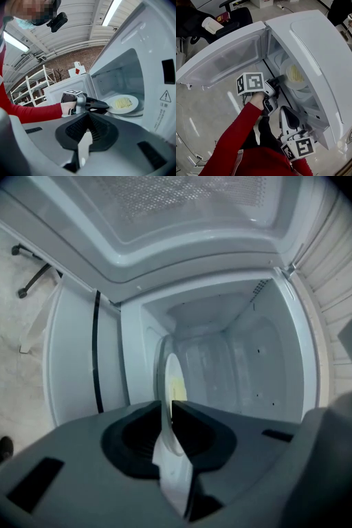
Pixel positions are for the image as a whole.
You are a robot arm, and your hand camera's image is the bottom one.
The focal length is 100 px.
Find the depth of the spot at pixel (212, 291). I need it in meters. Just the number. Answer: 0.132
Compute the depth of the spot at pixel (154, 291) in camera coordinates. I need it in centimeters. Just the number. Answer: 13.1
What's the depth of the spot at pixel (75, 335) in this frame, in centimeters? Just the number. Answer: 8.8
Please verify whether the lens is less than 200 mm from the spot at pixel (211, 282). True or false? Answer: true
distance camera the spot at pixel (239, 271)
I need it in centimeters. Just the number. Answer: 11.0
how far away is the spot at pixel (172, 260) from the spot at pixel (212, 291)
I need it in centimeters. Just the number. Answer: 7.1
